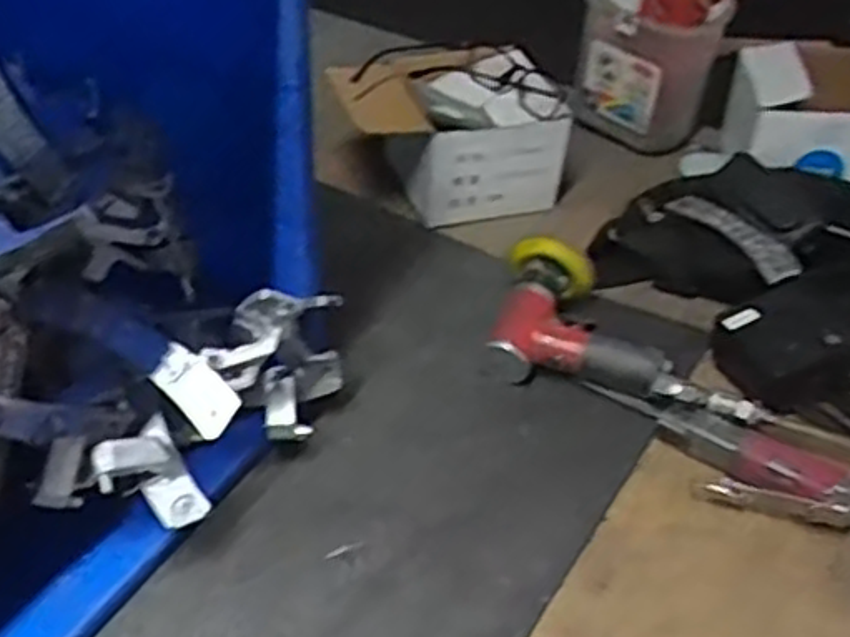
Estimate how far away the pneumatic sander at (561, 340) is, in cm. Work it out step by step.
Edges: (498, 367), (673, 367)
Real size ≈ 13.6 cm
Size in the image = 673 − 498 = 175 px
Focal length ≈ 980 px
Distance = focal length × real size ÷ size in the image = 980 × 13.6 ÷ 175 = 76.2 cm
